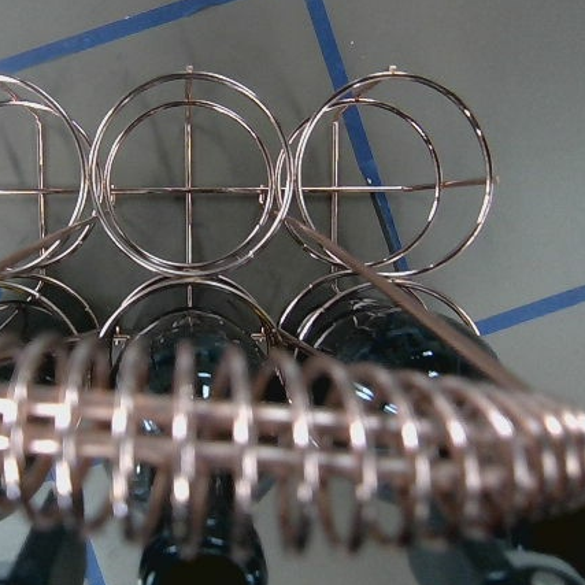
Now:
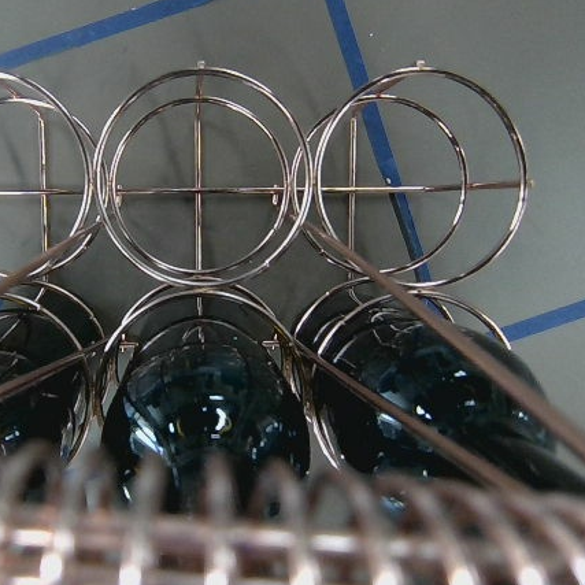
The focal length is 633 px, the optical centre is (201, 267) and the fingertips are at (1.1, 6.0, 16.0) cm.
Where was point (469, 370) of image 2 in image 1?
[436, 349]
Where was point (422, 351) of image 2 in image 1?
[394, 332]
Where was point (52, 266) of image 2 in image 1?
[50, 259]
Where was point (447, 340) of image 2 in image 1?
[415, 318]
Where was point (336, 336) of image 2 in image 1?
[316, 322]
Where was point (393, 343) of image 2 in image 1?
[367, 325]
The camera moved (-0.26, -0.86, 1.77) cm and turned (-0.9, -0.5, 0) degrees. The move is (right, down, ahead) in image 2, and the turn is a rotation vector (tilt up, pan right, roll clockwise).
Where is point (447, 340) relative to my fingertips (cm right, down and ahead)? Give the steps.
In image 1: (415, 318)
Lens distortion: small
With the camera's turn undone = (415, 318) rotated by (0.9, 0.5, 0) degrees = (421, 308)
Disparity in y = 308 - 340 = -32 px
Pixels from centre = 308 - 267 = 41 px
Depth = (focal length × move down - pixels from centre × move ahead) / disparity = (633 × (-0.86) - 41 × 1.77) / (-32) = (-544.38 - 72.57) / (-32) = -616.95 / (-32) = 19.3 cm
Right of the camera = (x - centre x) × depth / focal length = (447 - 201) × 19.3 / 633 = 7.5 cm
Down from the camera = (y - centre y) × depth / focal length = (340 - 267) × 19.3 / 633 = 2.2 cm
Offset = (right, down, depth) - fingertips = (7.5, 2.2, 19.3) - (1.1, 6.0, 16.0) = (6.4, -3.8, 3.3) cm
If I closed now, would that point be between the fingertips? no
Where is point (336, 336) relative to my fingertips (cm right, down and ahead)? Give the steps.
In image 1: (316, 322)
Lens distortion: small
With the camera's turn undone = (316, 322) rotated by (0.9, 0.5, 0) degrees = (322, 312)
Disparity in y = 312 - 336 = -24 px
Pixels from centre = 312 - 267 = 45 px
Depth = (focal length × move down - pixels from centre × move ahead) / disparity = (633 × (-0.86) - 45 × 1.77) / (-24) = (-544.38 - 79.65) / (-24) = -624.03 / (-24) = 26.0 cm
Right of the camera = (x - centre x) × depth / focal length = (336 - 201) × 26.0 / 633 = 5.5 cm
Down from the camera = (y - centre y) × depth / focal length = (336 - 267) × 26.0 / 633 = 2.8 cm
Offset = (right, down, depth) - fingertips = (5.5, 2.8, 26.0) - (1.1, 6.0, 16.0) = (4.4, -3.2, 10.0) cm
If I closed now, would that point be between the fingertips? no
